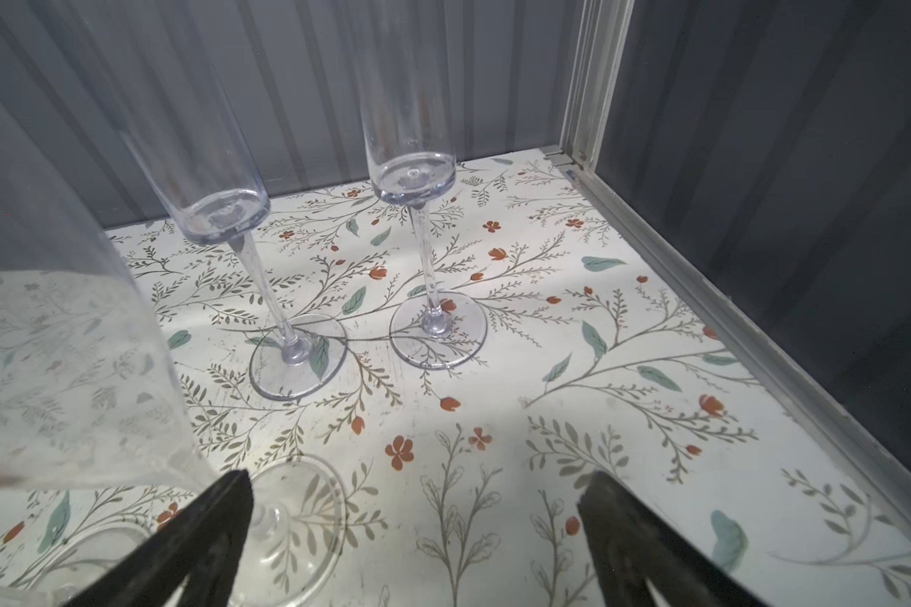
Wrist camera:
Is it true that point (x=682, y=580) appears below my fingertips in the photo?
Yes.

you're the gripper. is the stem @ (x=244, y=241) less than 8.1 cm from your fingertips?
No.

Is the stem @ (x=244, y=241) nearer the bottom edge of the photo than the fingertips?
No.

